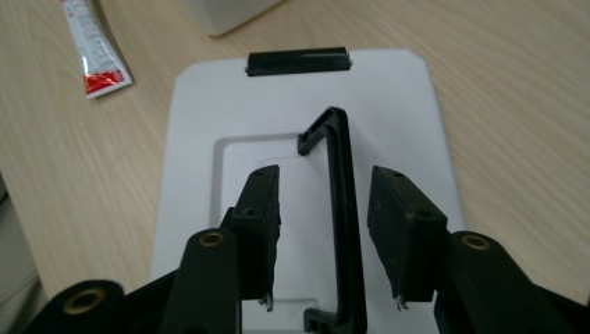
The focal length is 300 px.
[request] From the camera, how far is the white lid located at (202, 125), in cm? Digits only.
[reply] 19.4
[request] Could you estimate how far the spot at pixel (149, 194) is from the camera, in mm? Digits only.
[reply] 210
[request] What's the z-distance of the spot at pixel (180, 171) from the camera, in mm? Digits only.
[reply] 186
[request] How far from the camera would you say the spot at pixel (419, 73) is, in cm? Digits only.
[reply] 19.9
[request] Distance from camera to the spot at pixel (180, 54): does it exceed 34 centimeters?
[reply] No.
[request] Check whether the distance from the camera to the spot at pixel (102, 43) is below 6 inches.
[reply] No.
